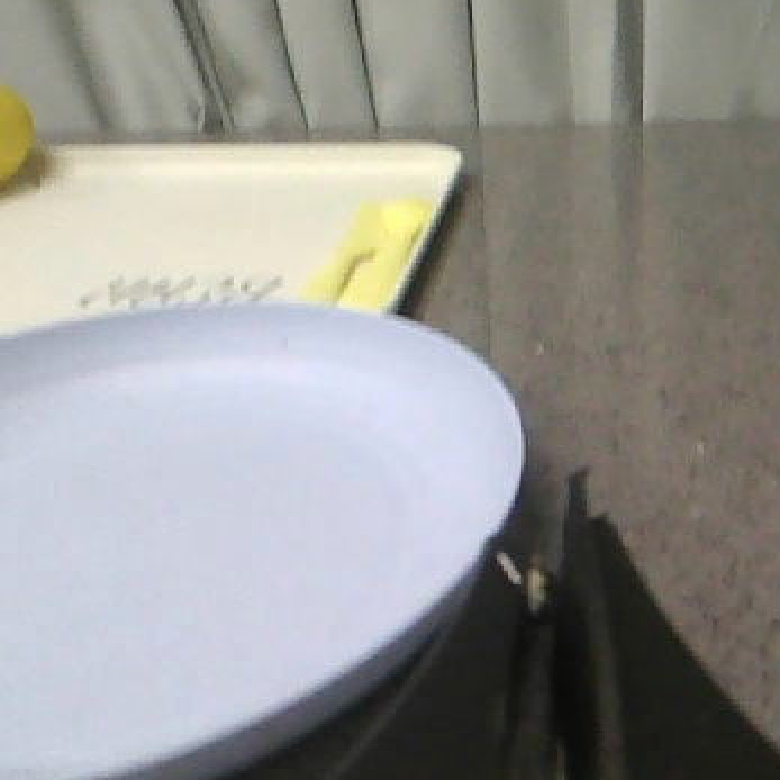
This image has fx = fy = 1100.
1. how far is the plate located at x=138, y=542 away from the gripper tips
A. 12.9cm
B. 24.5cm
B.
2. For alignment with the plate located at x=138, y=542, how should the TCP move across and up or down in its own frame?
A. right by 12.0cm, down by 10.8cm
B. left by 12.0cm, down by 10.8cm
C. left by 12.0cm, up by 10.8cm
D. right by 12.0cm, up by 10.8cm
B.
